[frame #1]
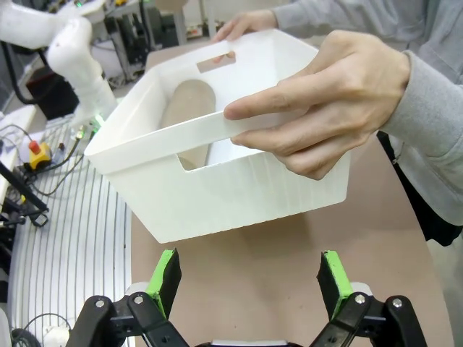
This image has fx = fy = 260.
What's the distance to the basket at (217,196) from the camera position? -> 27.4 cm
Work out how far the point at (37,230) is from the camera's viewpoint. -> 65.2 cm
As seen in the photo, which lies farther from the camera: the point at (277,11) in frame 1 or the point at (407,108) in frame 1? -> the point at (277,11) in frame 1
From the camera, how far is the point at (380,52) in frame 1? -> 14.5 cm
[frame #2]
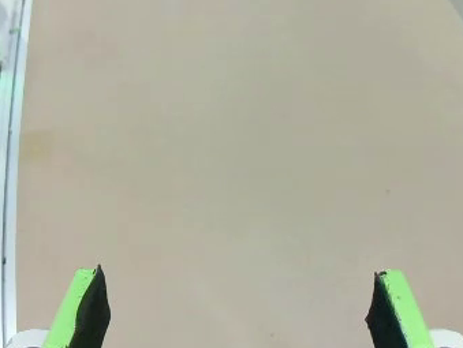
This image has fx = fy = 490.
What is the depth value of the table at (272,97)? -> 55.8 cm
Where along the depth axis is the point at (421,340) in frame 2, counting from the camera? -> 9.9 cm
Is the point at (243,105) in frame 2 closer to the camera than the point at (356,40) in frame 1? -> no
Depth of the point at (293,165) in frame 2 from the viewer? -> 51.5 cm
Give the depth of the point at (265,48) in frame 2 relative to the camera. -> 59.5 cm
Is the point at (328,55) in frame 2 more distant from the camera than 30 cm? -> yes
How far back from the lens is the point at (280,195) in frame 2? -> 49.8 cm
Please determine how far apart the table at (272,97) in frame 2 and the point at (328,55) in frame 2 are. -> 9.8 cm
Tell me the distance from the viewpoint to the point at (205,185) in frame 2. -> 50.7 cm
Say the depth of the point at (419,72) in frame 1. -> 15.1 cm
